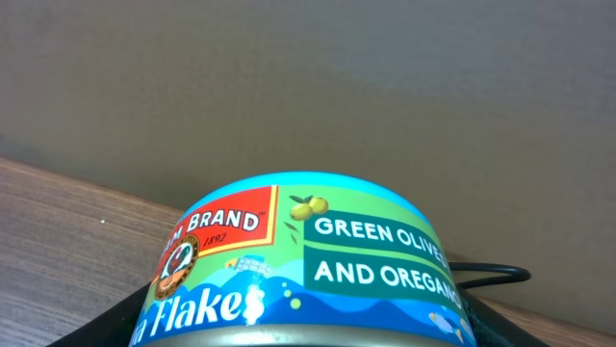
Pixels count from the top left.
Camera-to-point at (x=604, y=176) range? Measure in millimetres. 178 mm.
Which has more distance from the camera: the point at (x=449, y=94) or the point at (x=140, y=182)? The point at (x=140, y=182).
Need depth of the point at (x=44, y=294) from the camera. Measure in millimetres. 190 mm.
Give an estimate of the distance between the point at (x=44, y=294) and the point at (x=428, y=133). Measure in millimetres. 256 mm.
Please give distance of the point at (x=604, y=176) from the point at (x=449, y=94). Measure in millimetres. 101 mm.
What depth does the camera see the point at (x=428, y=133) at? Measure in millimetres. 191 mm.
